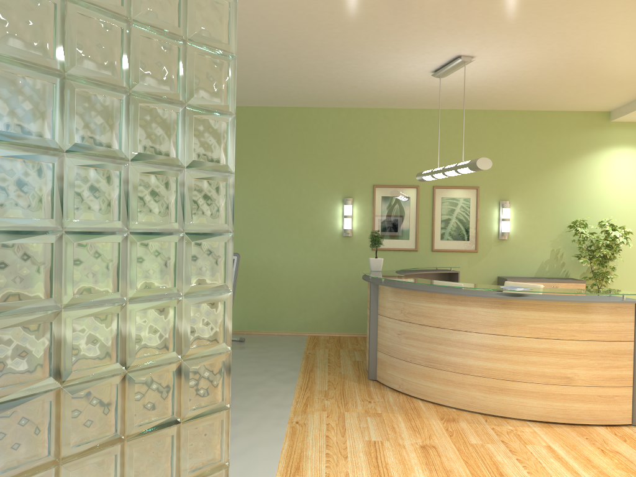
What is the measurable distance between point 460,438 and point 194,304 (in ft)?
10.8

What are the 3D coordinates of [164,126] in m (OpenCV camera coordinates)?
(-0.46, -0.34, 1.66)

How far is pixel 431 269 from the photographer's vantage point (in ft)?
26.3

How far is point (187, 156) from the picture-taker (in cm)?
173

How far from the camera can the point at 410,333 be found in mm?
5404

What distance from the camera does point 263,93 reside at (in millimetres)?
7633

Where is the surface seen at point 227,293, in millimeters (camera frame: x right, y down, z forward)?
(-307, 185, 1857)

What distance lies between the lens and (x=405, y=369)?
5.46 metres

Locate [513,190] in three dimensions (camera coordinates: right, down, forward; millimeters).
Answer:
(2964, -721, 8359)

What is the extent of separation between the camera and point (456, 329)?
5.04 metres

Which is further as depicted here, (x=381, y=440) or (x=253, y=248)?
(x=253, y=248)

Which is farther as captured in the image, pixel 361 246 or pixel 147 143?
pixel 361 246

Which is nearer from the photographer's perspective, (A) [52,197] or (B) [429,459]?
(A) [52,197]

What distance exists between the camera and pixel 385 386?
226 inches

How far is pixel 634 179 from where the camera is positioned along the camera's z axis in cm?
832

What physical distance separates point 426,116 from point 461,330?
14.2 ft

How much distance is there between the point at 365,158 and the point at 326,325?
262 cm

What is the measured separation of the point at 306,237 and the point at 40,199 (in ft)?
23.3

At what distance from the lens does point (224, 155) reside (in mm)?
1841

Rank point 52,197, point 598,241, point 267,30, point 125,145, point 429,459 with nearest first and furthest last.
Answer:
point 52,197 < point 125,145 < point 429,459 < point 267,30 < point 598,241

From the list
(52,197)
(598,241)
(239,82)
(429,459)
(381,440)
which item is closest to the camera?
(52,197)

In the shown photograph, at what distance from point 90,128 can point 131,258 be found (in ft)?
1.23

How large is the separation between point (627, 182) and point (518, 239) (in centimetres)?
184
